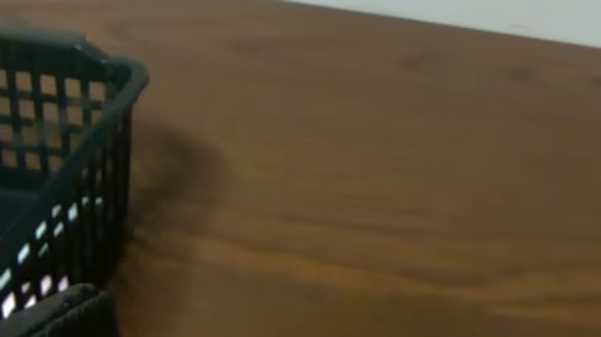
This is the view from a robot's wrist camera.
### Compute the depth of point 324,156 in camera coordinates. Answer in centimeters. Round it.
It's about 42 cm away.

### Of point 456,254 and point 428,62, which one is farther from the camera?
Point 428,62, I'd say.

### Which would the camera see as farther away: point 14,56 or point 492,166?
Point 492,166 is the more distant one.

